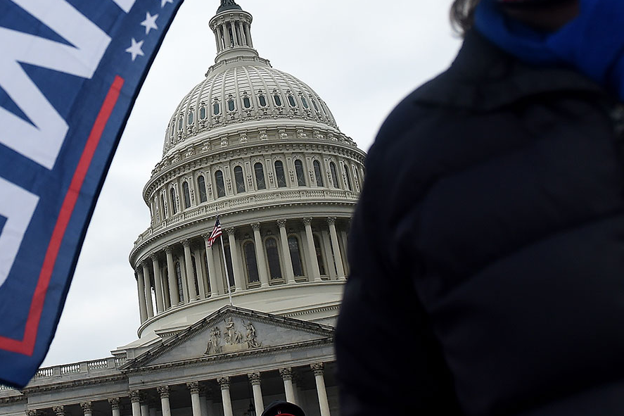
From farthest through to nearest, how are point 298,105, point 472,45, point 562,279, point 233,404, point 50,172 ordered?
point 298,105 > point 233,404 > point 50,172 > point 472,45 > point 562,279

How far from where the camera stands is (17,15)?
3.48 meters

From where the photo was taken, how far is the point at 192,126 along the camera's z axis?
2956 inches

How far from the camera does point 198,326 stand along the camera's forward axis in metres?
53.6

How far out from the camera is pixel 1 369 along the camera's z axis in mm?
3118

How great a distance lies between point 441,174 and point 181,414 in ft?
190

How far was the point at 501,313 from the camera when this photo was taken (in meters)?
1.58

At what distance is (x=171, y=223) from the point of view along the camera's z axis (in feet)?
225

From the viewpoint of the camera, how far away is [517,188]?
161 cm

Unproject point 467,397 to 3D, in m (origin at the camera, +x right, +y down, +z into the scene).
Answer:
(0.31, 0.38, 1.69)

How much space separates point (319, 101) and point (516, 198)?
78740 millimetres

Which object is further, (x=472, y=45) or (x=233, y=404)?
(x=233, y=404)

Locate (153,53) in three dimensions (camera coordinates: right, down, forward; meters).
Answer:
(-0.72, -0.71, 3.56)

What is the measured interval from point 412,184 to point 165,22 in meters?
2.19

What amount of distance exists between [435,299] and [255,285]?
62997 mm

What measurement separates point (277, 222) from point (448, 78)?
6397 cm

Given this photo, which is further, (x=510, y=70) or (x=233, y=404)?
(x=233, y=404)

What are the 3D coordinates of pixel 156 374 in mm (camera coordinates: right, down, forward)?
(-10495, 11168, 54003)

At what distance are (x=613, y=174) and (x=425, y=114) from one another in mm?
462

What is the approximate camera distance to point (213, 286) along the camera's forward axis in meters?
65.0

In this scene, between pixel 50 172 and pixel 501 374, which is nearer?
pixel 501 374

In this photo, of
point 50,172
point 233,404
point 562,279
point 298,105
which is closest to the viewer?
point 562,279

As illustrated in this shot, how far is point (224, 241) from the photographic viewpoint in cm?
6448
